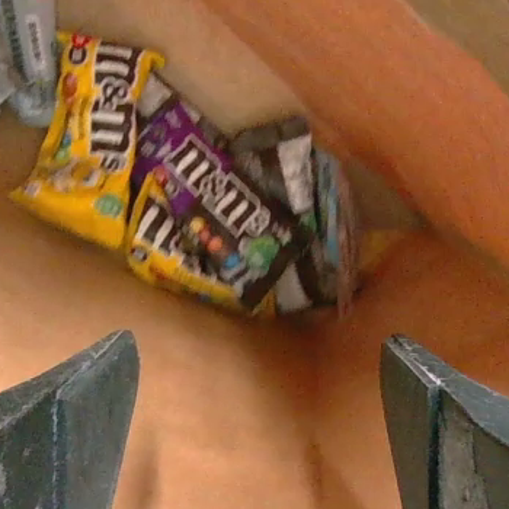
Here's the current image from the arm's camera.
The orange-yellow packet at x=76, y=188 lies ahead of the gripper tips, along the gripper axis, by 15.2 centimetres.
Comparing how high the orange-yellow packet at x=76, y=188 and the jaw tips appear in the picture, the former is higher.
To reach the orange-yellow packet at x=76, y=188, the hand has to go left.
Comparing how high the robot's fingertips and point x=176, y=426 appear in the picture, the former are higher.
